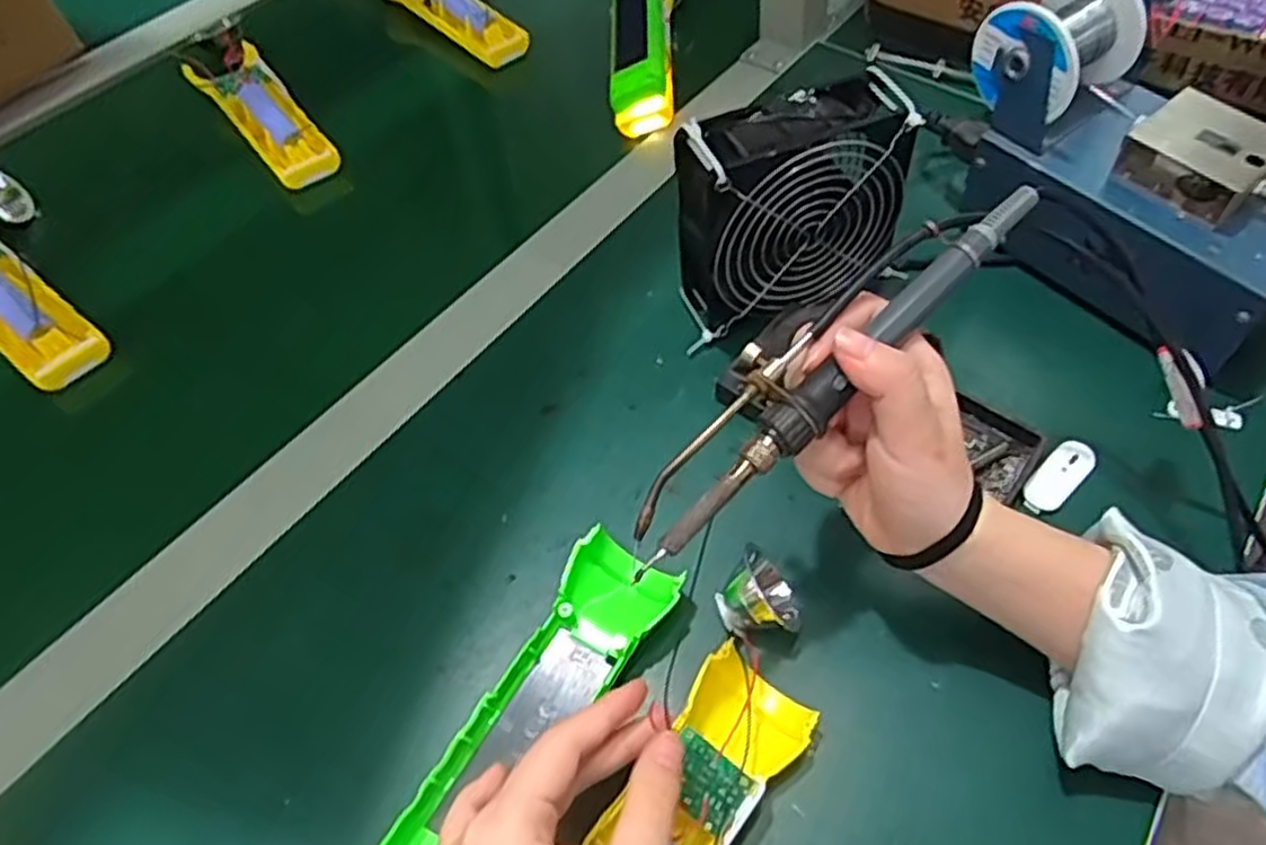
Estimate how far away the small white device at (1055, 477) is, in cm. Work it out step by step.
Edge pixels: (1086, 444), (1028, 510)
Physical span across the line of sight: about 4.5 cm
Span in the image = sqrt((1086 - 1028)^2 + (510 - 444)^2) = 88 px
Focal length: about 840 px
Depth = focal length * physical span / span in the image = 840 * 4.5 / 88 = 43.0 cm
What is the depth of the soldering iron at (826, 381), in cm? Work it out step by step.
Edge pixels: (638, 574), (1035, 187)
Physical span across the line of sight: about 21.0 cm
Span in the image = sqrt((1035 - 638)^2 + (574 - 187)^2) = 554 px
Depth = focal length * physical span / span in the image = 840 * 21.0 / 554 = 31.8 cm
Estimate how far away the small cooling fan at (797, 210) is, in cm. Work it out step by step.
Edge pixels: (880, 72), (691, 352)
Physical span across the line of sight: about 18.4 cm
Span in the image = sqrt((880 - 691)^2 + (352 - 72)^2) = 338 px
Depth = focal length * physical span / span in the image = 840 * 18.4 / 338 = 45.7 cm
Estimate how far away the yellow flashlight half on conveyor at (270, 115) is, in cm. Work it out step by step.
Edge pixels: (183, 61), (301, 191)
Physical span across the line of sight: about 12.7 cm
Span in the image = sqrt((301 - 183)^2 + (191 - 61)^2) = 176 px
Depth = focal length * physical span / span in the image = 840 * 12.7 / 176 = 60.6 cm
